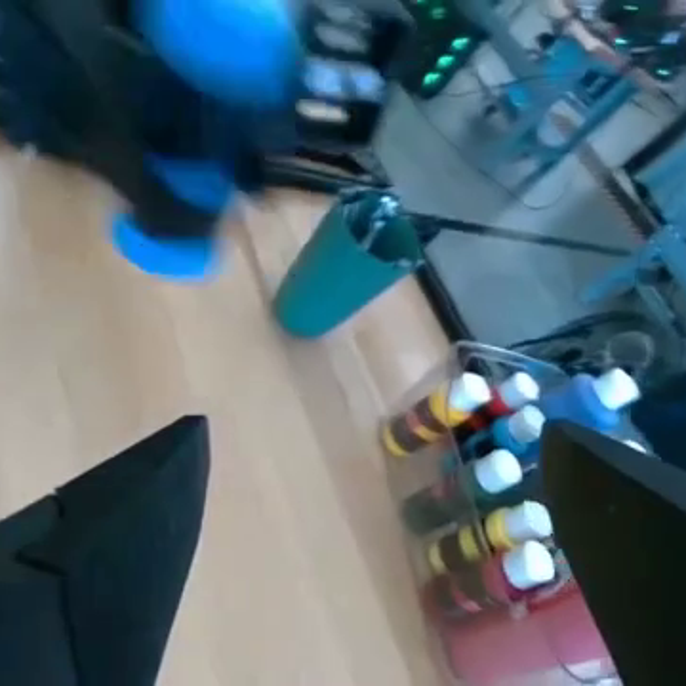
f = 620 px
Prompt: What is the vertical displacement of the white cap near (526, 561) from the gripper axis in the gripper's frame? Give it in cm. Format: JSON Use signs: + is down.
Response: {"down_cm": 22.8}

Prompt: Hey, is the bottle near (443, 410) within 30 cm of your fingertips right now? Format: JSON
Response: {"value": false}

Prompt: How far forward of the tool tip is the white cap near (526, 561), along the tool axis? Give it in cm. Format: JSON
Response: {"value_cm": 23.7}

